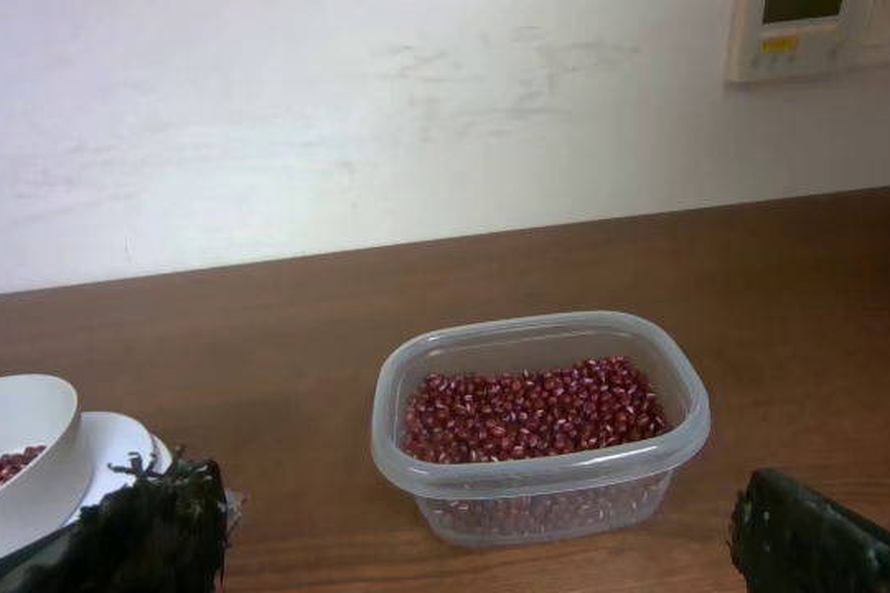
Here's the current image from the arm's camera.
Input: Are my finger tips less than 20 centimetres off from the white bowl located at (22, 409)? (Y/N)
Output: N
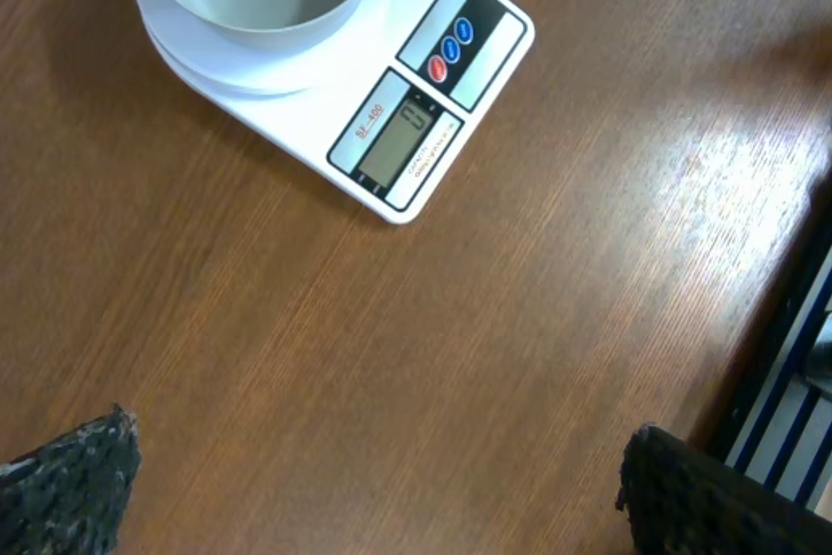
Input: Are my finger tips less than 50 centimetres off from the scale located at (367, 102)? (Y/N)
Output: Y
